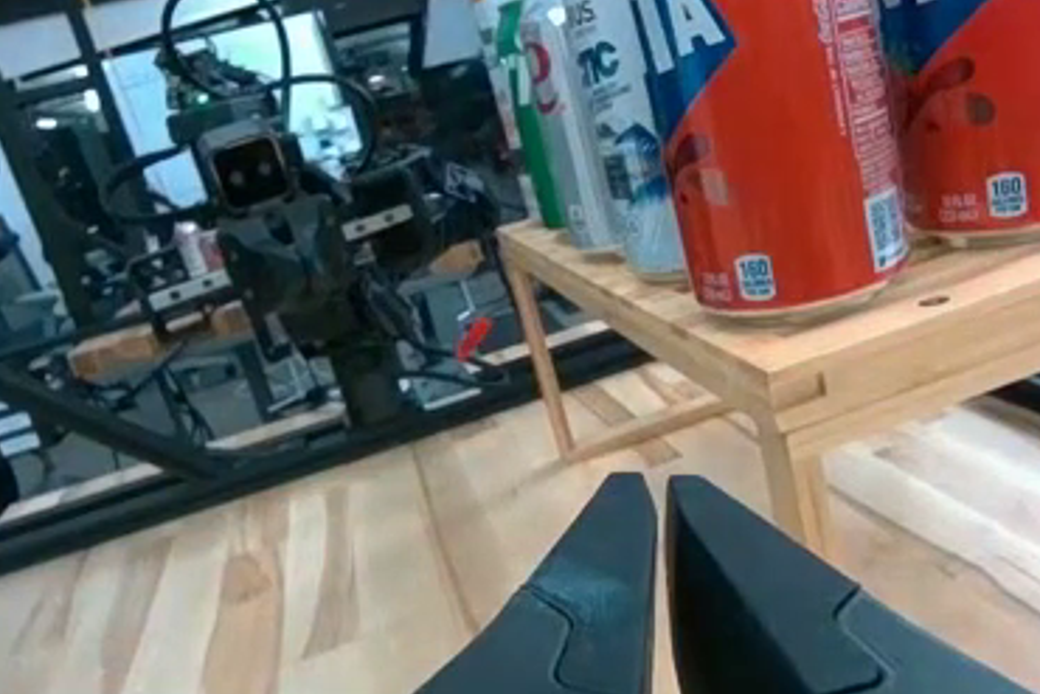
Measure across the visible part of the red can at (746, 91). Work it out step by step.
Actual size ≈ 6.4 cm
Opposite edges: (653, 105), (881, 71)
Size in pixels = √((881 − 653)² + (105 − 71)²) = 231 px
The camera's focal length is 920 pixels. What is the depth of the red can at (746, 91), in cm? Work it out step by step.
Depth = focal length × actual size / size in pixels = 920 × 6.4 / 231 = 25.5 cm
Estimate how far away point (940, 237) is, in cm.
29.3
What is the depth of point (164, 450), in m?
0.699
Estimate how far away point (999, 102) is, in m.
0.261
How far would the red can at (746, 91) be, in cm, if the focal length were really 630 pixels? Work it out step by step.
Depth = focal length × actual size / size in pixels = 630 × 6.4 / 231 = 17.5 cm
